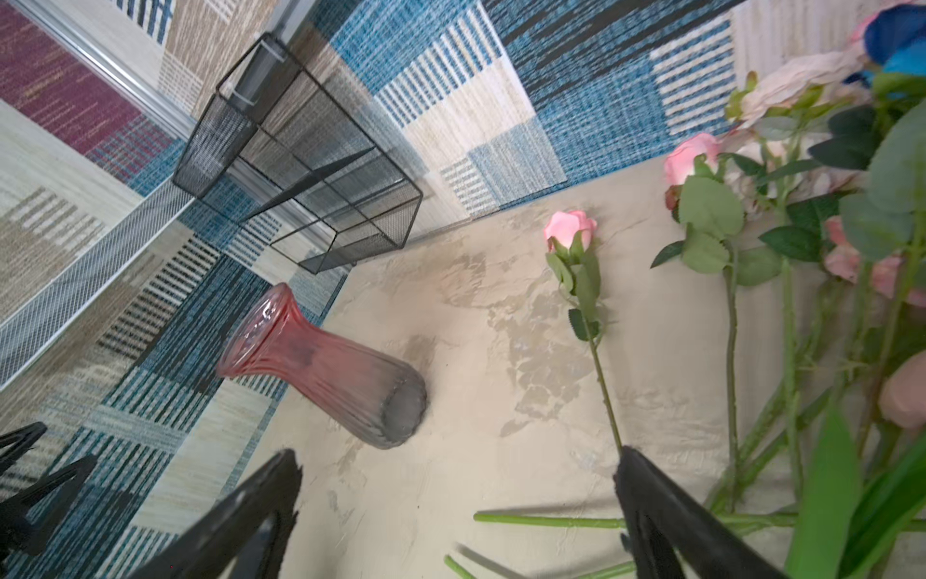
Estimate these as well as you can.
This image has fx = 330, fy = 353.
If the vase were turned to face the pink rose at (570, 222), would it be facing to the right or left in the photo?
Right
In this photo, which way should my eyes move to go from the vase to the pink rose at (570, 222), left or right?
Right
